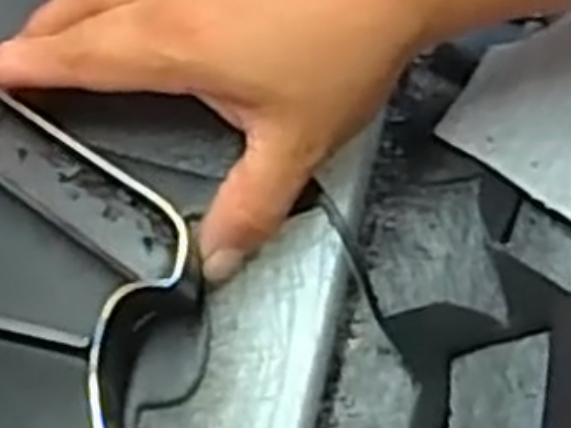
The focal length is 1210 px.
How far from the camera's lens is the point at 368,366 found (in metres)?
0.45

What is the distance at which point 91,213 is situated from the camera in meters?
0.43

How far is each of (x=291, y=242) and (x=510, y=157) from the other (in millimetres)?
96

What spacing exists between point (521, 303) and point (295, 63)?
12.9cm

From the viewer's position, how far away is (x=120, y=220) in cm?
42.6

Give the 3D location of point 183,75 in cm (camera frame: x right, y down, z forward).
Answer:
(-3.4, -4.7, 41.2)

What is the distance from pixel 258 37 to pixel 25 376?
0.15m

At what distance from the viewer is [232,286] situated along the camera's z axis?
1.415ft

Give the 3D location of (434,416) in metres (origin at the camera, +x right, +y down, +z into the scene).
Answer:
(0.054, 0.074, 0.439)

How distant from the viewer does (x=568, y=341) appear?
428 mm

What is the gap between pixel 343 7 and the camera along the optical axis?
40.5 cm

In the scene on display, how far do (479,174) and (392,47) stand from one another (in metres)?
0.09

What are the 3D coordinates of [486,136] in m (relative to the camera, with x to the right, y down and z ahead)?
(0.079, -0.030, 0.469)

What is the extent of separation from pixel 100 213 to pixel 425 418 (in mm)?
138

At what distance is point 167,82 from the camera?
0.41 metres

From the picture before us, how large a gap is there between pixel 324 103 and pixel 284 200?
0.122ft

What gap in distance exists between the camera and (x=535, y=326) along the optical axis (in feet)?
1.47

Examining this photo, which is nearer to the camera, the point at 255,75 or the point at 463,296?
the point at 255,75

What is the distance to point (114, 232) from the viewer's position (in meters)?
0.43
